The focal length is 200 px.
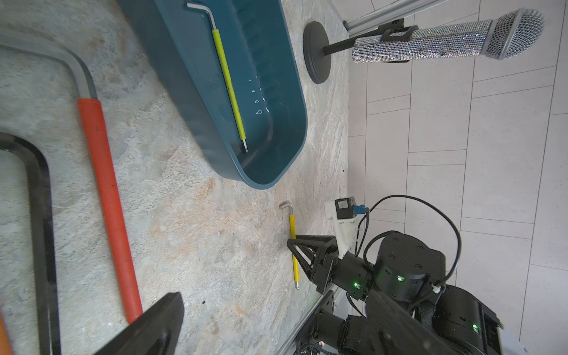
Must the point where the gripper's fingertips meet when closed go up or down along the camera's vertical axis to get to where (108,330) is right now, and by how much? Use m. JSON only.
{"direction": "down", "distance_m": 0.065}

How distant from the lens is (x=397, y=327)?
70 mm

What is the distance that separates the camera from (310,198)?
459 mm

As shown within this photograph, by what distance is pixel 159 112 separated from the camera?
7.61 inches

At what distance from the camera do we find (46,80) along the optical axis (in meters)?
0.14

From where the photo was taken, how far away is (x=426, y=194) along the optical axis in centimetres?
59.2

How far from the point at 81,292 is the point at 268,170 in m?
0.20

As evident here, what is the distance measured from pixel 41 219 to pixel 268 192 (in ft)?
0.81

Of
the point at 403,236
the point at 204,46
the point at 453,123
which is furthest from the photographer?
the point at 453,123

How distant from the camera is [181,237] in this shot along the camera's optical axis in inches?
8.58

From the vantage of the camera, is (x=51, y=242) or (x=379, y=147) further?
(x=379, y=147)

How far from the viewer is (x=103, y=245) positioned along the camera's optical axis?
0.541 ft

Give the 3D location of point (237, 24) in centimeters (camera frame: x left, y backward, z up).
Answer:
(5.0, -25.8, 19.7)

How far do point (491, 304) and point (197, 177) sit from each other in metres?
0.81

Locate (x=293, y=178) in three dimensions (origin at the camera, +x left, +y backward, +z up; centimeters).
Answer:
(-3.4, -39.6, 1.3)

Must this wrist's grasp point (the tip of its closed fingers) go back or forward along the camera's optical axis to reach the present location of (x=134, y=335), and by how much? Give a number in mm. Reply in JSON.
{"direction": "back", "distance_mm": 30}

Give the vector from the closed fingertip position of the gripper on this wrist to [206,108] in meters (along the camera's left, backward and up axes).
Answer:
(0.059, -0.071, 0.112)

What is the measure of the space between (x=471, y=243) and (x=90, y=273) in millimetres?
797

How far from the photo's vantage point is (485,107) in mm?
497

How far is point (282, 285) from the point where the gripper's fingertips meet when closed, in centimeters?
31.6

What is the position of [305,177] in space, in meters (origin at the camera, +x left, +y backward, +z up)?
(-0.064, -0.435, 0.018)

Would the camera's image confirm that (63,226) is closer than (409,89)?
Yes

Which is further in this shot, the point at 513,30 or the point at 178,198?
the point at 513,30

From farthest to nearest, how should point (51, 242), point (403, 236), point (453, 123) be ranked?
point (453, 123) > point (403, 236) > point (51, 242)

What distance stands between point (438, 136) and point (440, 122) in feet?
0.12

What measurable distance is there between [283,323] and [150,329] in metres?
0.39

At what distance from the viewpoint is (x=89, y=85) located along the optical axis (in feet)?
0.48
